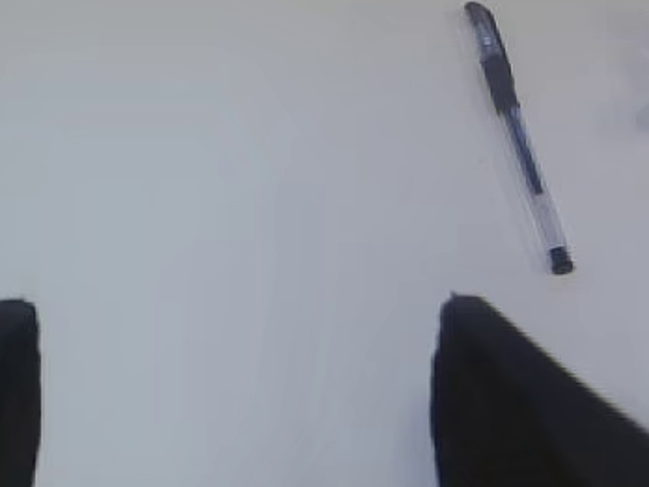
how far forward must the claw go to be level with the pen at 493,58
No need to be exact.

13 in along the approach axis.

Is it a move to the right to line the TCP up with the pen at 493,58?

Yes.

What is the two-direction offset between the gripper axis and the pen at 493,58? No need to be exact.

The gripper should go 5 in right and 2 in down.

